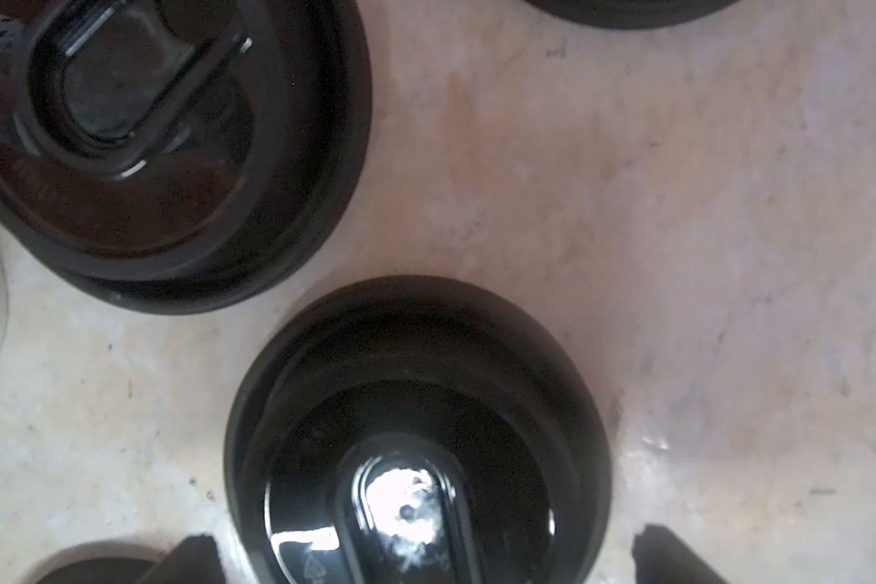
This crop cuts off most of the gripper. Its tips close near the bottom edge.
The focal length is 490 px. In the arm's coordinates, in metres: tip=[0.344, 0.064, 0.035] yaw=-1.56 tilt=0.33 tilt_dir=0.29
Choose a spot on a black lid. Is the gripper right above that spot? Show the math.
Black lid: at (417, 486)
Where the gripper would land: (427, 547)
Gap right in the image ≈ -0.002 m
Gap up in the image ≈ 0.014 m
Image right, in the arm's axes = (cos(yaw), sin(yaw)) = (cos(-1.56), sin(-1.56)) = (0.011, -1.000)
Image up, in the arm's axes = (-sin(yaw), cos(yaw)) = (1.000, 0.011)
Move = gap right · image right + gap up · image up = -0.002 · (0.011, -1.000) + 0.014 · (1.000, 0.011) = (0.014, 0.002) m
Target = tip + move = (0.344, 0.064) + (0.014, 0.002) = (0.358, 0.066) m
Length of the move = √(0.014² + 0.002²) = 0.014 m
Lined up (within 0.02 m)? 0.014 < 0.02, so yes
